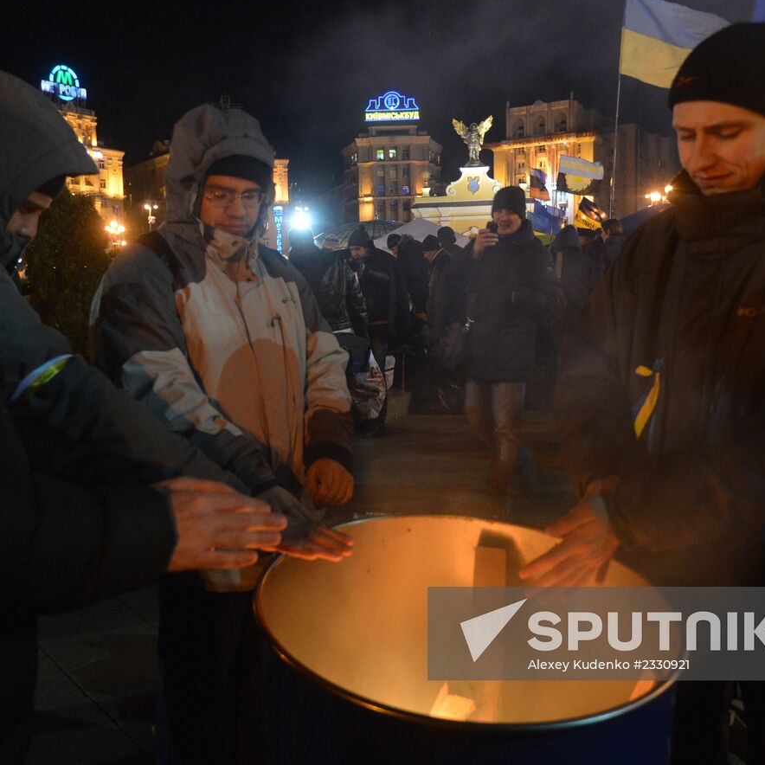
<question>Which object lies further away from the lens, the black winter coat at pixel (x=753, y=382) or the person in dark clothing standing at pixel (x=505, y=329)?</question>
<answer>The person in dark clothing standing</answer>
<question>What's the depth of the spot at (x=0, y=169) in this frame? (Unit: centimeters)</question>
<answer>155.1 centimeters</answer>
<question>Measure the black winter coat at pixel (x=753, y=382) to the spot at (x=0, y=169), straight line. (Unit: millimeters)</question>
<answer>1334 millimeters</answer>
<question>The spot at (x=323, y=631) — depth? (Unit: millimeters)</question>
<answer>1287 millimeters</answer>
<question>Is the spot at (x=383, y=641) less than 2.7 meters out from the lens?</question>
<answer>Yes</answer>
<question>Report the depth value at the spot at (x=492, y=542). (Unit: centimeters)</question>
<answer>133.6 centimeters</answer>
